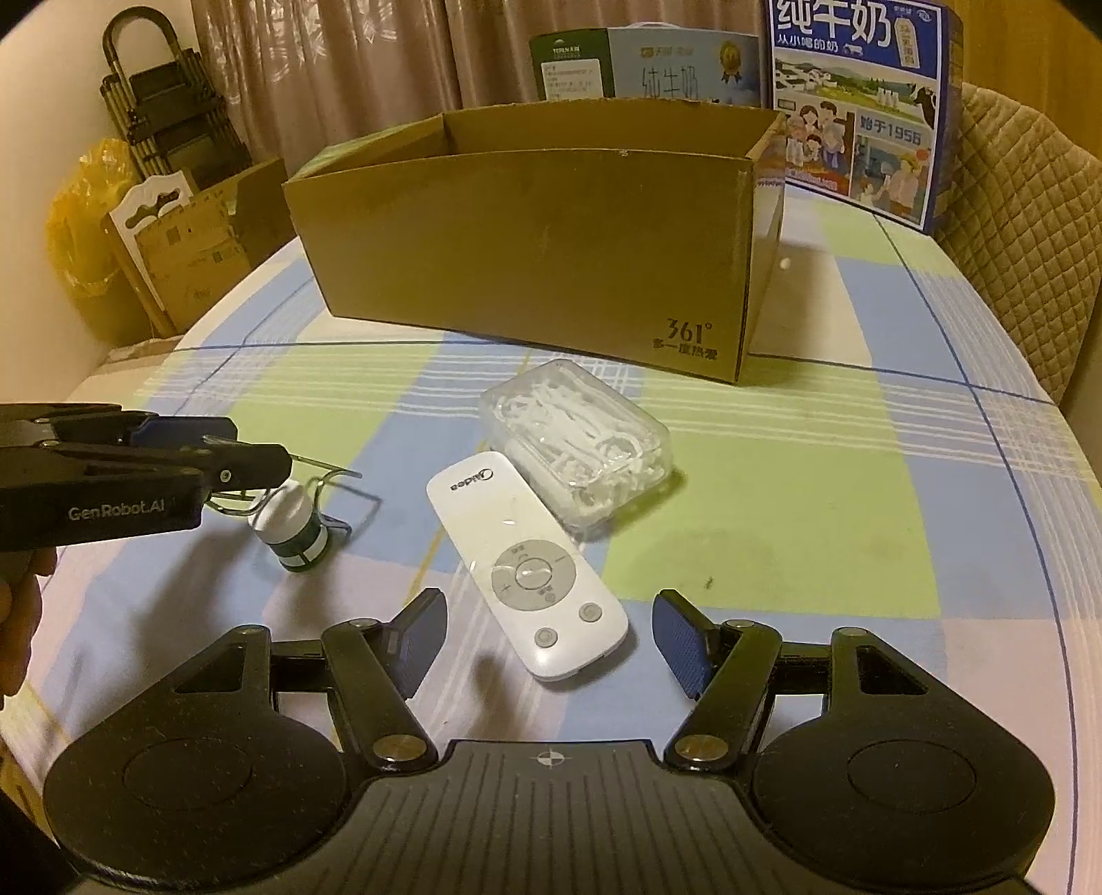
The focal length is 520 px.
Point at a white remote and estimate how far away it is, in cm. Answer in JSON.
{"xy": [552, 607], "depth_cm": 18.0}
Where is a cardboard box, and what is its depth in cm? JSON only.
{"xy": [614, 228], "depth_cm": 23.6}
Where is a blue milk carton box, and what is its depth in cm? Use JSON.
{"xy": [893, 160], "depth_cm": 38.9}
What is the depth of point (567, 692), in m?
0.172
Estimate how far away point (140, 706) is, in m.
0.052
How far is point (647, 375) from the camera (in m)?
0.291
